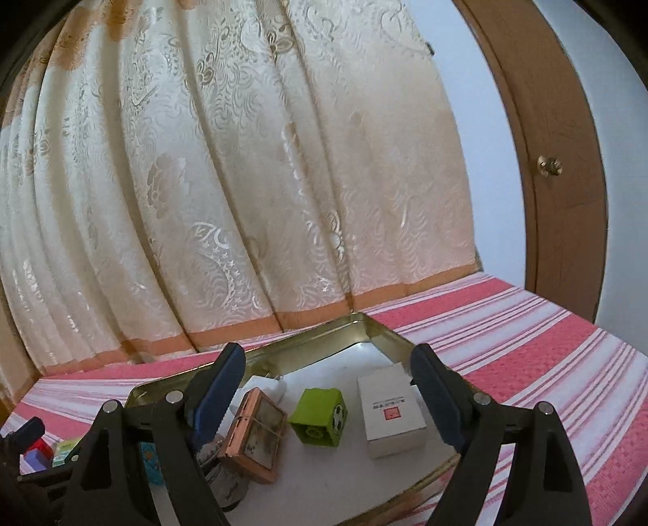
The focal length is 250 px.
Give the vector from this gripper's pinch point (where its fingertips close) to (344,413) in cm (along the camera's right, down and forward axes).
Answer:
(1.4, 7.6, 5.6)

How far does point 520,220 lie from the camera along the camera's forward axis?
0.471 m

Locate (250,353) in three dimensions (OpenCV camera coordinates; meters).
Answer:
(-0.083, 0.082, 0.255)

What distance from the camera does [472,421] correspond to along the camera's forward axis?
6.0cm

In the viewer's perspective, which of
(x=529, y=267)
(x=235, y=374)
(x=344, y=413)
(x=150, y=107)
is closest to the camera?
(x=235, y=374)

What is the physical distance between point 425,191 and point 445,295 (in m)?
0.168

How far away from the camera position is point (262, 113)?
26.7 cm

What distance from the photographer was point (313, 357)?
0.905ft

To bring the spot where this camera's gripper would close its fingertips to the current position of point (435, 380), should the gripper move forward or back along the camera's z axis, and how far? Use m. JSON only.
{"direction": "back", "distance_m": 0.049}

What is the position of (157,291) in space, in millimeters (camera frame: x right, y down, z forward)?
(-263, 19, 322)

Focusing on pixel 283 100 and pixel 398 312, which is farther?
pixel 398 312

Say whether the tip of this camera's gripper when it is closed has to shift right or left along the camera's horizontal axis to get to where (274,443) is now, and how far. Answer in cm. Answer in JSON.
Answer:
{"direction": "left", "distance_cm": 4.2}

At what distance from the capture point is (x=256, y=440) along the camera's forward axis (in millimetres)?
149

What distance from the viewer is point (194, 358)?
0.347 metres

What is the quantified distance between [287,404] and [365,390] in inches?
3.40

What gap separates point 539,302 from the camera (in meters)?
0.265

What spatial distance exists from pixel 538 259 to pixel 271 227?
696 mm

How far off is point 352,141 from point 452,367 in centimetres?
29.5

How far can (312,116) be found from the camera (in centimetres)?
28.5

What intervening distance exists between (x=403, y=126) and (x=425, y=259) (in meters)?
0.214

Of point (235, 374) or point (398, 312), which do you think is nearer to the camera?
point (235, 374)

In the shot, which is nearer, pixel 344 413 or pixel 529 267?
pixel 344 413

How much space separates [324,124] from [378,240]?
0.178m

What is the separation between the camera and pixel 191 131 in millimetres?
255

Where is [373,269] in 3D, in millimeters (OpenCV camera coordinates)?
(69, -14, 366)

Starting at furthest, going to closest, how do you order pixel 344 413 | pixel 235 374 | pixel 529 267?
pixel 529 267, pixel 344 413, pixel 235 374

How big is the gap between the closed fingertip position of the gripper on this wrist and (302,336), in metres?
0.146
